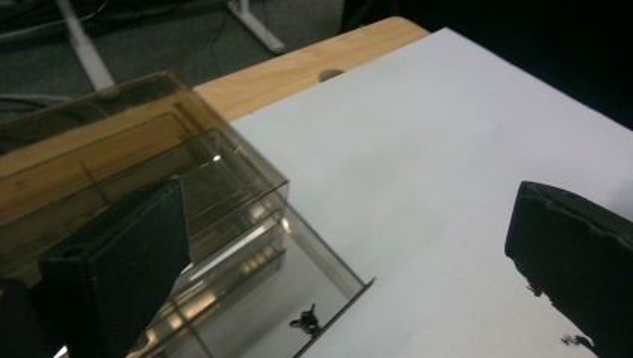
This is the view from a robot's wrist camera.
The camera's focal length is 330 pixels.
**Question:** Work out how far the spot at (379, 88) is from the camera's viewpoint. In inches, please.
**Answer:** Somewhere near 16.7 inches.

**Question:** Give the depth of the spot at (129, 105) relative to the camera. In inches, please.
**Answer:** That's 8.9 inches.

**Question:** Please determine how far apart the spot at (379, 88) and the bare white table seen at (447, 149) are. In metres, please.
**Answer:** About 0.121 metres apart.

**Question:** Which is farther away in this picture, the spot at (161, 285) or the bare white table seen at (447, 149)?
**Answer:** The bare white table seen at (447, 149) is more distant.

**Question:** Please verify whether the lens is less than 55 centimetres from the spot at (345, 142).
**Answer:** Yes.

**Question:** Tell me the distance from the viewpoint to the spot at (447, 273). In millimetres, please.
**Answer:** The depth is 276 millimetres.

